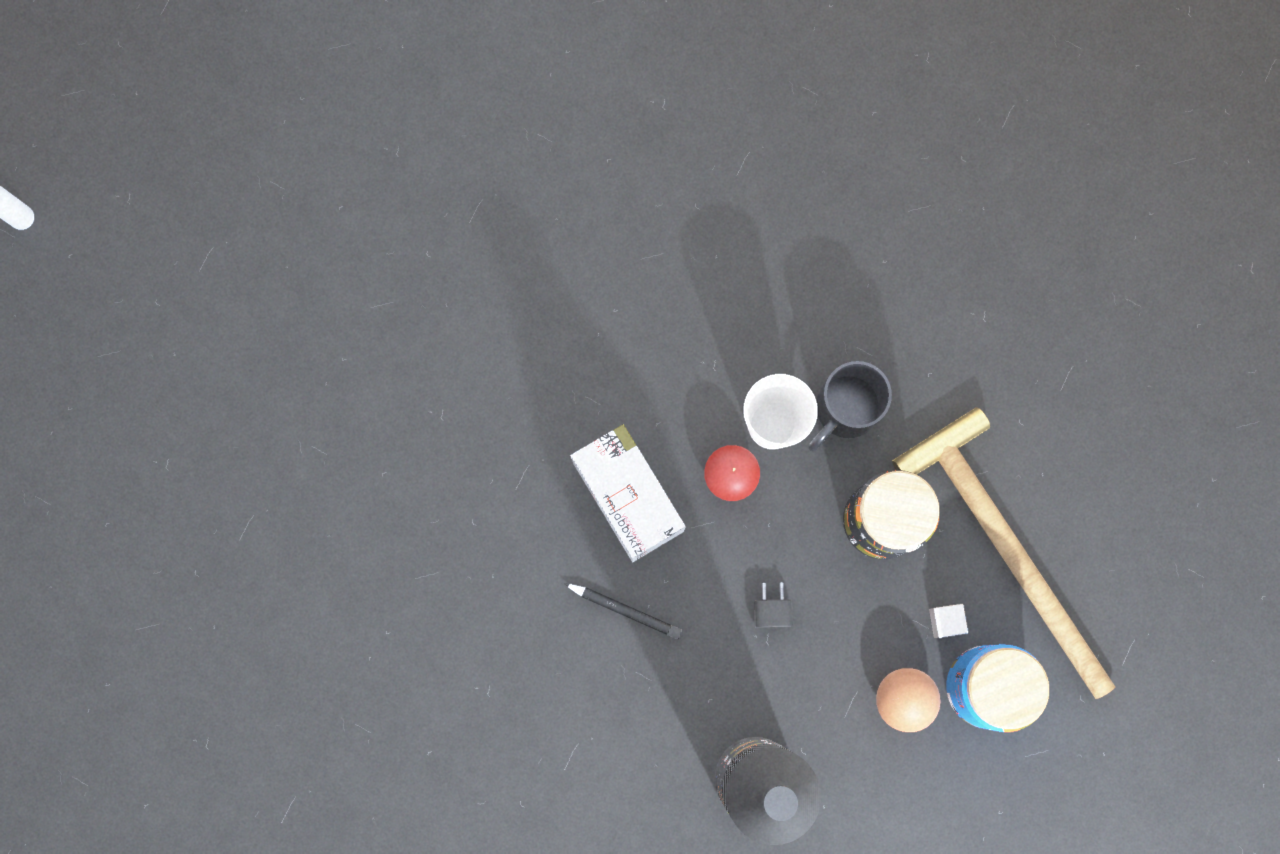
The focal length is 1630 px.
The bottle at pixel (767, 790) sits 1.45 m from the camera.
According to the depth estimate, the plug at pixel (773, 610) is 1.74 m from the camera.
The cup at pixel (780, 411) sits 1.80 m from the camera.
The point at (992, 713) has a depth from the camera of 1.64 m.
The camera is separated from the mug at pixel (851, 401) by 1.80 m.
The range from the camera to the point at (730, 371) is 1.81 m.
